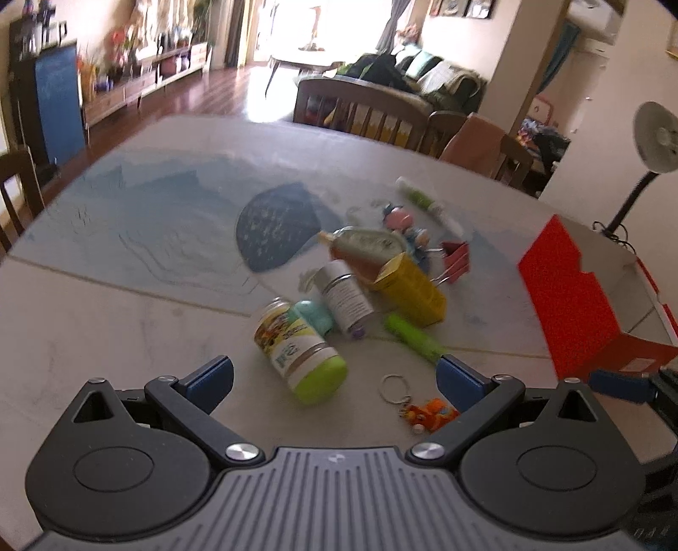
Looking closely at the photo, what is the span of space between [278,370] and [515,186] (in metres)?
1.177

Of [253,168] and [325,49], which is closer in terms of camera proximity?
[253,168]

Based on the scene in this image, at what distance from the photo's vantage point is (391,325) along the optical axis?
295mm

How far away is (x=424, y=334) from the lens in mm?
288

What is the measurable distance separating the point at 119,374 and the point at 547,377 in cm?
43.8

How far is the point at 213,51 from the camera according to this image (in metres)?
3.271

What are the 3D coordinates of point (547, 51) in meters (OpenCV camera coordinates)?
(1.379, -1.513, 1.300)

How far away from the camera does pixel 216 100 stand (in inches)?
103.25

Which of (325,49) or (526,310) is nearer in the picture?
(526,310)

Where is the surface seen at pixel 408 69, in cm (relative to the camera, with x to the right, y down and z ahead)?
(73.8, -218.3, 265.9)

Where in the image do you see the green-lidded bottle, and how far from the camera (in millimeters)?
[303,350], 221 millimeters

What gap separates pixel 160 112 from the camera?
231.1 centimetres

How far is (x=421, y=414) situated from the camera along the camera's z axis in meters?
0.238

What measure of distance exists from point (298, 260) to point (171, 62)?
3635 mm

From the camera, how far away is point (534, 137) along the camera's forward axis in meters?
2.644

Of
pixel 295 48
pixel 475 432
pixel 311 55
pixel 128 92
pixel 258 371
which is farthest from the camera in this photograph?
pixel 295 48

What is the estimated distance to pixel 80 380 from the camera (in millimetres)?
194

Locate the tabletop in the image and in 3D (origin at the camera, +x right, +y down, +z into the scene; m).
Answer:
(106,322), at (-0.211, 0.036, 0.237)

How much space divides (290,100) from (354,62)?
1.091 meters
